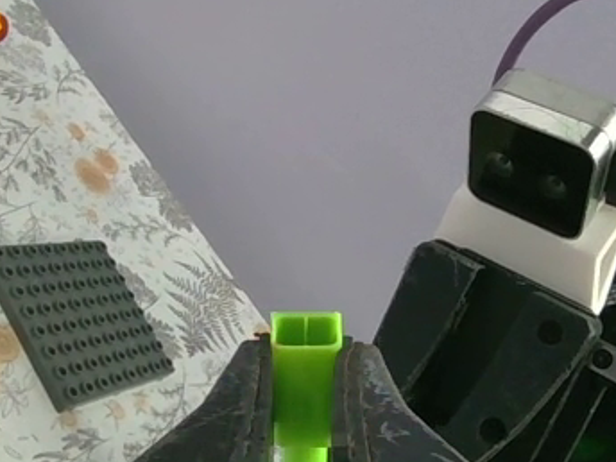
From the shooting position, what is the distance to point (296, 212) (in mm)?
845

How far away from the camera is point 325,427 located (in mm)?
131

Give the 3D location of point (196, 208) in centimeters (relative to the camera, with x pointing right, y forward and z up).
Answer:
(-12.5, 87.3, 2.4)

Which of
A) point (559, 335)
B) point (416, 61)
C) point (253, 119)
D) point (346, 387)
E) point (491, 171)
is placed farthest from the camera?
point (253, 119)

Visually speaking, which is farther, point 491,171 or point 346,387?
point 491,171

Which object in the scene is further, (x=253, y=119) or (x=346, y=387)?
(x=253, y=119)

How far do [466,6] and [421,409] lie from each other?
598 mm

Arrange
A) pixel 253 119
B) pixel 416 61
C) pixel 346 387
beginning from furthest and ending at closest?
pixel 253 119 > pixel 416 61 > pixel 346 387

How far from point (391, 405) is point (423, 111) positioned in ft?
2.308

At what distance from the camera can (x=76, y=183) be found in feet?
2.250

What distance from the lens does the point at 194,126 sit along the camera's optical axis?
2.809ft

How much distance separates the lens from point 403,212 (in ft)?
2.666

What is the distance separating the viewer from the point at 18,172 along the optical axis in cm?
63.0

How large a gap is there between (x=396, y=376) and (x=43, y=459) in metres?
0.330

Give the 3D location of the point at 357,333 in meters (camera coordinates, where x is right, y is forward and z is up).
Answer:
(0.055, 0.855, -0.116)

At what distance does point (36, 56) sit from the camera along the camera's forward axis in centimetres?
76.2

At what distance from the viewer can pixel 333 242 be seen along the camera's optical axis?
2.755 ft

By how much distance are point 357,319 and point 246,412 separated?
0.757 meters

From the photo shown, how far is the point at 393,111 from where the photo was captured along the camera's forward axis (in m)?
0.794

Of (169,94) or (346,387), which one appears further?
(169,94)

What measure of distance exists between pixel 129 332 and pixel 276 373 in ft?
1.665

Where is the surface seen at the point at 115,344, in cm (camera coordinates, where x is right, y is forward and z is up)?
(-14.7, 58.9, -8.8)

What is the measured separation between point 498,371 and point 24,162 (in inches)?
20.63
